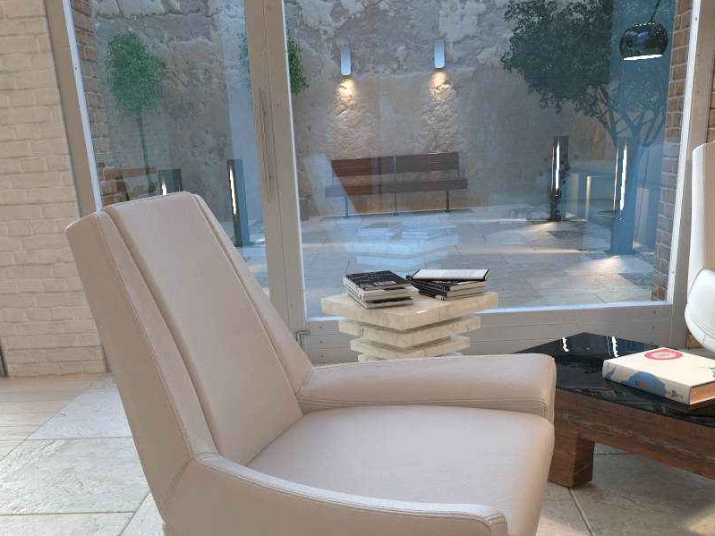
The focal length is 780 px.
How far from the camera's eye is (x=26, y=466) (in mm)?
2842

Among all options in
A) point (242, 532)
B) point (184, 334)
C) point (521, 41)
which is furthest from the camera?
point (521, 41)

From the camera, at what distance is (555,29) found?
12.6 ft

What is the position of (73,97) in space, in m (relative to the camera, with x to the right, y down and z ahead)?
(-1.35, -0.80, 3.91)

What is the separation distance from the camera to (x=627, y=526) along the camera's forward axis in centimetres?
217

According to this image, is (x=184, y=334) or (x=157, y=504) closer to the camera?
(x=157, y=504)

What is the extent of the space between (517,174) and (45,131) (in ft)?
7.47

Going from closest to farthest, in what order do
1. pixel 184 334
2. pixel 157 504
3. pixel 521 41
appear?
pixel 157 504 < pixel 184 334 < pixel 521 41

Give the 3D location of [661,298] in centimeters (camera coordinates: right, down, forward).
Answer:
(152, 16, 401)

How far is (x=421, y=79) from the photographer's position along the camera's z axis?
3901mm

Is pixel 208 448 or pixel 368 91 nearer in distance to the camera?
pixel 208 448

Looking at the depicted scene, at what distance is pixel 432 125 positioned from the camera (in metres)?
3.93

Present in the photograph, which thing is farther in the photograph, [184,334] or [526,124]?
[526,124]

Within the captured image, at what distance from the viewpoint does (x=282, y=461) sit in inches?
67.6

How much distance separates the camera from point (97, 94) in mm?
3967

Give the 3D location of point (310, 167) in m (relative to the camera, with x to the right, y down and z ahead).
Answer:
(-0.23, -0.47, 3.98)

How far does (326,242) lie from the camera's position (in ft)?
13.2

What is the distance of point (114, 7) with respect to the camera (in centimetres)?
390

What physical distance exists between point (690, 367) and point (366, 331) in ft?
3.88

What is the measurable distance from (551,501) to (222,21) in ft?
8.84

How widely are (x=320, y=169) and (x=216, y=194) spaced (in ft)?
1.76

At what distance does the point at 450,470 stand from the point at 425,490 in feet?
0.34

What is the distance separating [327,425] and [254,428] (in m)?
0.19
